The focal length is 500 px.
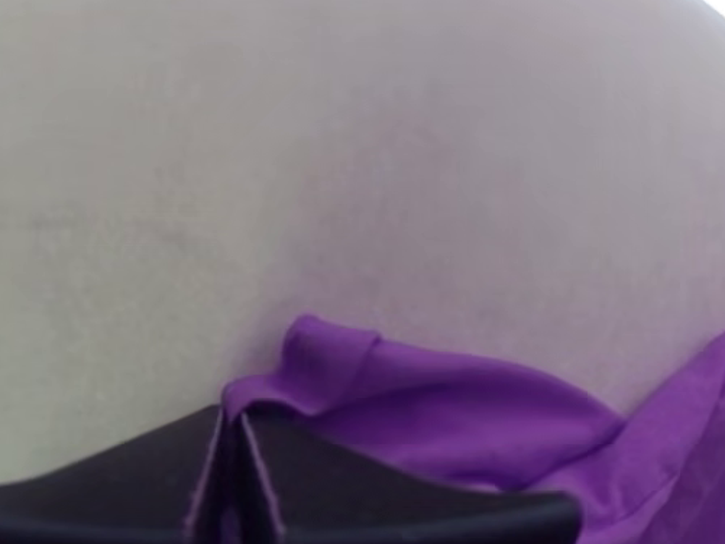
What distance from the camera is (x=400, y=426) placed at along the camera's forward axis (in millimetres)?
128

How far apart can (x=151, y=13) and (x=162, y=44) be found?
10 millimetres

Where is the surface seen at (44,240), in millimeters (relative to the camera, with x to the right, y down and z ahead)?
(-74, -8, 100)

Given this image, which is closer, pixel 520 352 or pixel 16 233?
pixel 16 233

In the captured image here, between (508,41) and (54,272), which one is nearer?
(54,272)

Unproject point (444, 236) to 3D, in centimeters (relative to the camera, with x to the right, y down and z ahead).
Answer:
(2.3, -1.0, 13.5)

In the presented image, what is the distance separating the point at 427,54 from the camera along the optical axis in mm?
136

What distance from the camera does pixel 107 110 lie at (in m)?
0.106

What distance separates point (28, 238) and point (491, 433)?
134 mm

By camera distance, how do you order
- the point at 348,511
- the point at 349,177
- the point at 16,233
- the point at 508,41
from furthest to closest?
the point at 508,41 → the point at 349,177 → the point at 16,233 → the point at 348,511

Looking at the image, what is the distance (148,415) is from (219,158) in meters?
0.065

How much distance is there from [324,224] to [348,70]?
0.142 feet

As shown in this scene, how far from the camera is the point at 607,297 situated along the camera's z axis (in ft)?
0.515

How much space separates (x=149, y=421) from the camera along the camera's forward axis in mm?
107

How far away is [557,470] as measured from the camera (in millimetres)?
147

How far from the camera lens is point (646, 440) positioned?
0.158 meters

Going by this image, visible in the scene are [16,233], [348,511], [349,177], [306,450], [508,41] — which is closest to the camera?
[348,511]

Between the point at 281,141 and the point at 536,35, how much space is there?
101 mm

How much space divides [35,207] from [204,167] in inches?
1.68

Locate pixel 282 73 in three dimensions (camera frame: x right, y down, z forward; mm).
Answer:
(-18, -52, 121)

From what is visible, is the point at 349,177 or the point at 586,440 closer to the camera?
the point at 349,177

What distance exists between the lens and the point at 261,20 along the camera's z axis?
120mm

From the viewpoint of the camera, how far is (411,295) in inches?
5.15
